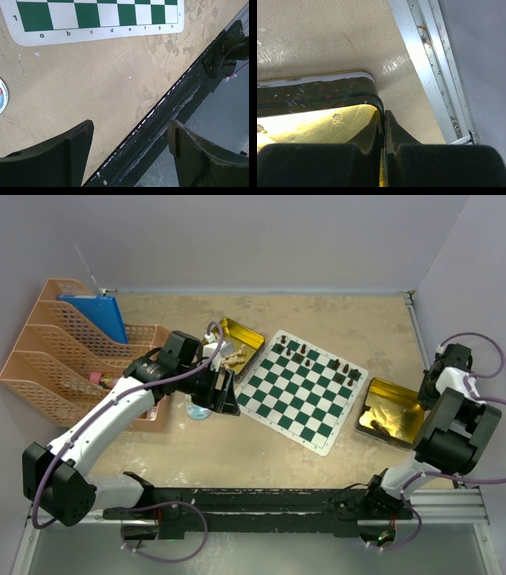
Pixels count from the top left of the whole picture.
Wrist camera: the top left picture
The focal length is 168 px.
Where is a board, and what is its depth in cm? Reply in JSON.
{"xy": [90, 15], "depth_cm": 27.3}
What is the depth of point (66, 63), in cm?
26.9
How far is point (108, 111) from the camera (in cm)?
33.1
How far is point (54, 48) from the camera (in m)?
0.255
